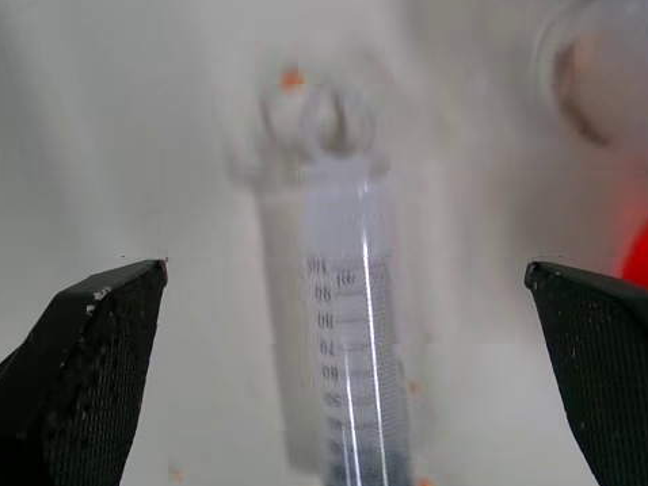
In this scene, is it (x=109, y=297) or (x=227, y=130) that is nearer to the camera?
(x=109, y=297)

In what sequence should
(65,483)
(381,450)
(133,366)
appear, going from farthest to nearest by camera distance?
(381,450)
(133,366)
(65,483)

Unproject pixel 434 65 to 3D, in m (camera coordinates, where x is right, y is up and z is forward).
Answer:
(0.042, 0.068, 0.206)

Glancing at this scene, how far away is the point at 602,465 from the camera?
3.19 inches

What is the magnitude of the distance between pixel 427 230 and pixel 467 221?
0.016 meters

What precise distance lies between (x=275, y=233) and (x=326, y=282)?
0.106 feet

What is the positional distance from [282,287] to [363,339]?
41 mm

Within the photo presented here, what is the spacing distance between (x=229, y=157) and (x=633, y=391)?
15.7 centimetres

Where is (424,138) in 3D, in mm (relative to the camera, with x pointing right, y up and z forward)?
(38, 40, 208)

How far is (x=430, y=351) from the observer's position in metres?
0.212

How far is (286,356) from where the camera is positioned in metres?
0.209

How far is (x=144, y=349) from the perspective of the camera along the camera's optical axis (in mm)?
90

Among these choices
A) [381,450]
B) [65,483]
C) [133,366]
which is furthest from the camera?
[381,450]

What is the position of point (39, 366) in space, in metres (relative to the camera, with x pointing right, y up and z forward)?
(-0.033, -0.015, 0.061)

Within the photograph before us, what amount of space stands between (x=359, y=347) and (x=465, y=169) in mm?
82

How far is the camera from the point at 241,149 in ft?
0.657

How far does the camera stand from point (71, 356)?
0.063m

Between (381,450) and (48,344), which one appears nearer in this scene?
(48,344)

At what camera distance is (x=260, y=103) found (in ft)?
0.653

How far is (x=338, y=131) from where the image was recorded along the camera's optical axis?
8.00 inches

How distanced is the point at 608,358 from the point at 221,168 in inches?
5.96

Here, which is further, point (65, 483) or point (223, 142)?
point (223, 142)

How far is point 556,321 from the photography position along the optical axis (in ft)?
0.307
